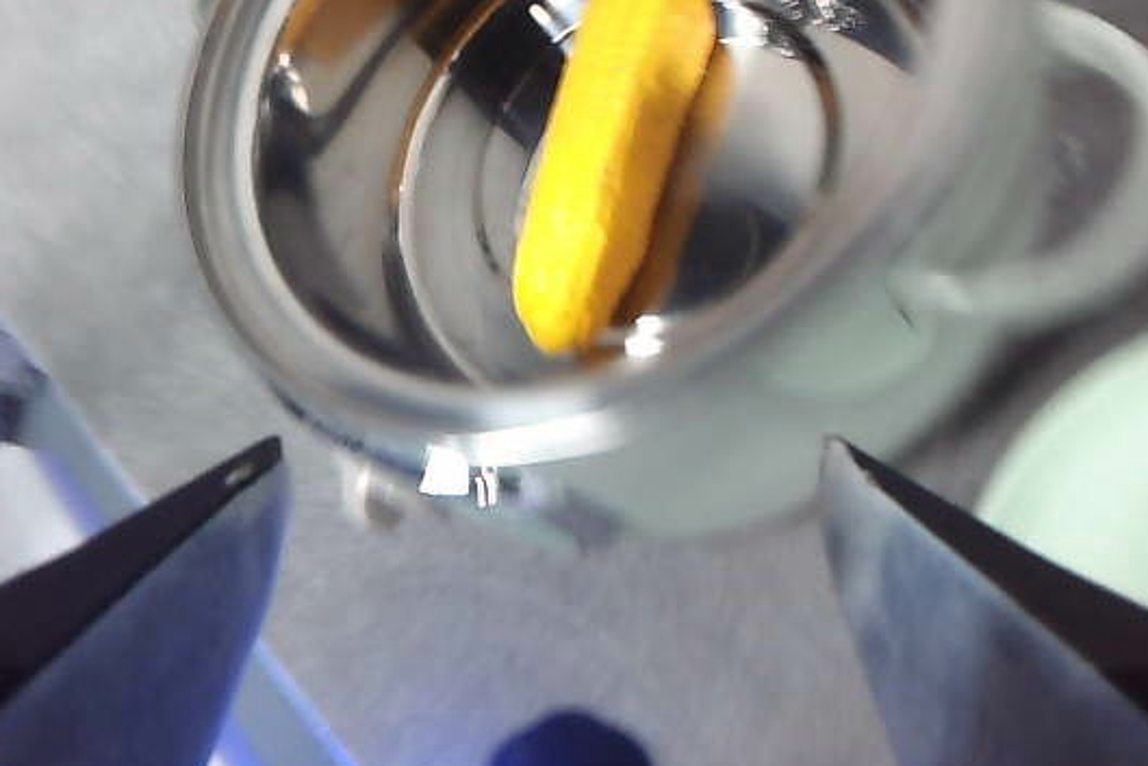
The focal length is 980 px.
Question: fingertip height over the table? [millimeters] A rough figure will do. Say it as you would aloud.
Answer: Two hundred six millimetres

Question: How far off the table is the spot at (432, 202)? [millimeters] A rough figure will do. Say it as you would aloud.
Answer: Fifty millimetres

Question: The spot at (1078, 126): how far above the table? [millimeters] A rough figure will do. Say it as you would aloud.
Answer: Zero millimetres

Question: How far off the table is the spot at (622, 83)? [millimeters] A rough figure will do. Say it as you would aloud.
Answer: Eighty-eight millimetres

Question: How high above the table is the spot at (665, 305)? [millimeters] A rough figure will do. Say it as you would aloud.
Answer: Thirty-six millimetres

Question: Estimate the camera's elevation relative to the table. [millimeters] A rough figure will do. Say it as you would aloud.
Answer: Three hundred twenty-seven millimetres

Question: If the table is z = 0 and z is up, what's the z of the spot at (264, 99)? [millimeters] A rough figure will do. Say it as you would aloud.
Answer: One hundred twenty-nine millimetres

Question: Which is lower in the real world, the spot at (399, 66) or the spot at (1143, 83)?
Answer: The spot at (399, 66)

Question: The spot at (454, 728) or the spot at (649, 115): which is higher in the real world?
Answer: The spot at (649, 115)

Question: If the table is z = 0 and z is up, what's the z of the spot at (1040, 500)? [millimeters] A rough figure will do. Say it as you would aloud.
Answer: Sixteen millimetres

